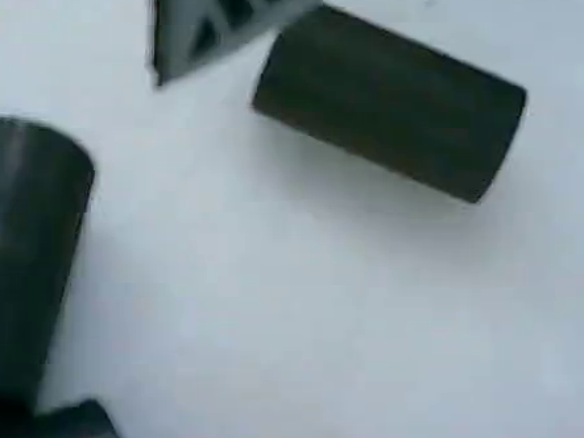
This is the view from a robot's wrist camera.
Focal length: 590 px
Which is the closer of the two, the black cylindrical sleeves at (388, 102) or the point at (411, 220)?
It looks like the black cylindrical sleeves at (388, 102) is nearer.
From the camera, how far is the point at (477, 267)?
That's 7.6 in.
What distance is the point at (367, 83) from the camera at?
5.4 in, roughly.
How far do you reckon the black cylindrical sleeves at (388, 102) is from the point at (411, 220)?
Around 2.4 in.
